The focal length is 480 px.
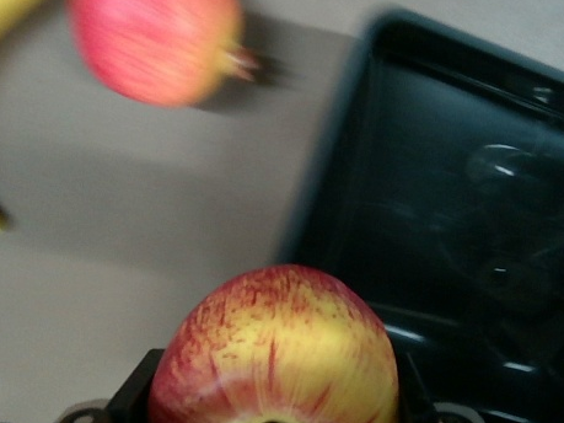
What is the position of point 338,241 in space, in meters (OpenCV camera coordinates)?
(0.038, 0.020, 0.314)

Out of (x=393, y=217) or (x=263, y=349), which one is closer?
(x=263, y=349)

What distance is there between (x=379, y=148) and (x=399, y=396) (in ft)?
0.607

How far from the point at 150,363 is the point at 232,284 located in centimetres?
3.5

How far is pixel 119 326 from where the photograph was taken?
13.40 inches

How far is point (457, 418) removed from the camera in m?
0.112

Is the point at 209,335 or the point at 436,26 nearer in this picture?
the point at 209,335

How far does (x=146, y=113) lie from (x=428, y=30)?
0.170 m

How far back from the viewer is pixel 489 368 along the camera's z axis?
34.4 cm

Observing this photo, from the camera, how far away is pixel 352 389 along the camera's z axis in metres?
0.121

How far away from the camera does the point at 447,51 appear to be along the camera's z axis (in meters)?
0.267

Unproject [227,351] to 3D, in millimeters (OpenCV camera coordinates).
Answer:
(-14, 36, 124)

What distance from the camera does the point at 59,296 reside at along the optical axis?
33.4 centimetres

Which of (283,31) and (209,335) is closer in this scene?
(209,335)

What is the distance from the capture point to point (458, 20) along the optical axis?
0.266 m

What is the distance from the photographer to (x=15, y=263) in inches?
12.84

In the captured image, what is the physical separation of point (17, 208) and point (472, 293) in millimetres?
307

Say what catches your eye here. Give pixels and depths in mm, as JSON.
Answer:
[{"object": "apple", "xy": [274, 379], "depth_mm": 120}]
